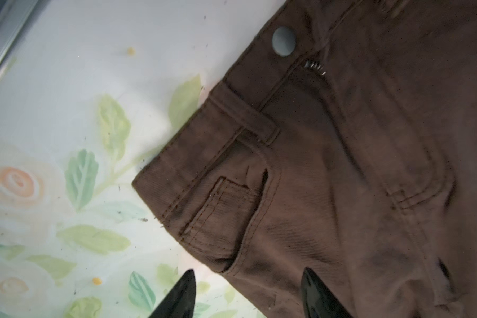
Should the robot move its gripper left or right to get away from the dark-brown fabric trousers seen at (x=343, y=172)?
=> Left
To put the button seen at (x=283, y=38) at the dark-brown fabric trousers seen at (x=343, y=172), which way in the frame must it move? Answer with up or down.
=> Down
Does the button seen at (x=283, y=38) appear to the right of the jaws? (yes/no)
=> Yes
